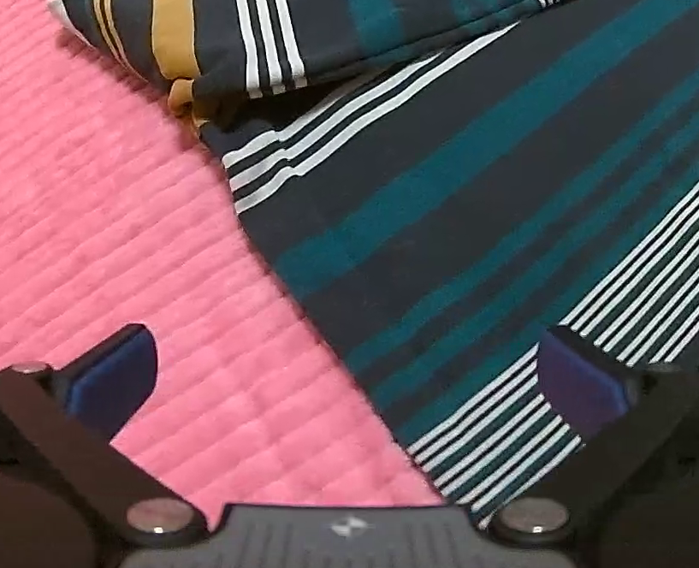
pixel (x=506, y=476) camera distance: 314 mm
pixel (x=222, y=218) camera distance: 387 mm
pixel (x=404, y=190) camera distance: 374 mm
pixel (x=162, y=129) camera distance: 413 mm
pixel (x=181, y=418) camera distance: 351 mm
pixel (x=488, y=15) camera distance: 404 mm
